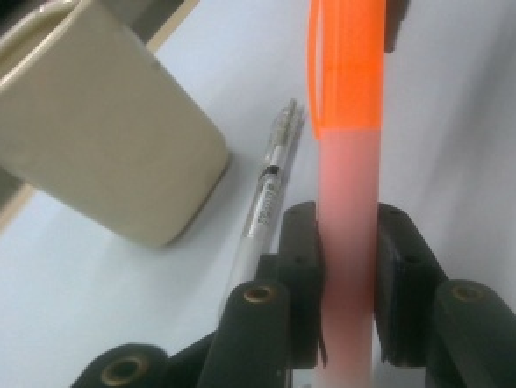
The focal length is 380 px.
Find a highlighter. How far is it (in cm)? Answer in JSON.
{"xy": [348, 21], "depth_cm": 7.0}
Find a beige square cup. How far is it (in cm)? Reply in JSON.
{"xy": [69, 106], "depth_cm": 15.3}
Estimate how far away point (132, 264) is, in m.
0.23
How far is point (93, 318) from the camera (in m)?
0.21
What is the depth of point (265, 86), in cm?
26.6
